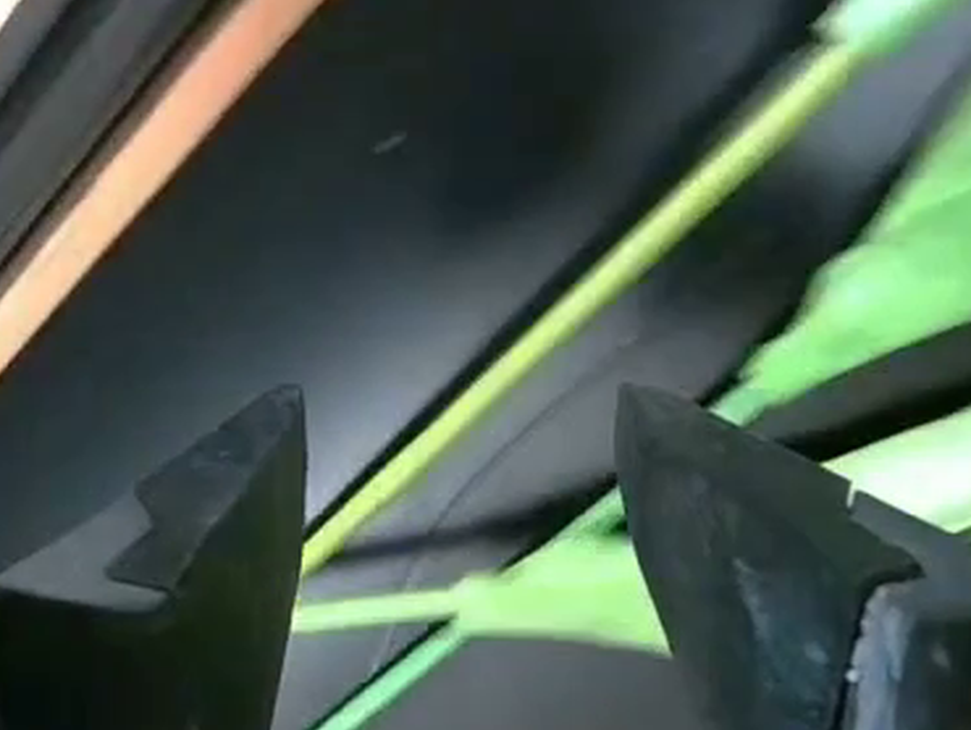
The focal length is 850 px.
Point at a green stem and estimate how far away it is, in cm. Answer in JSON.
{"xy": [599, 300], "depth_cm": 13.0}
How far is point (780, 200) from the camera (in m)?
0.12
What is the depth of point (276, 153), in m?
0.14
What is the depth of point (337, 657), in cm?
16.4
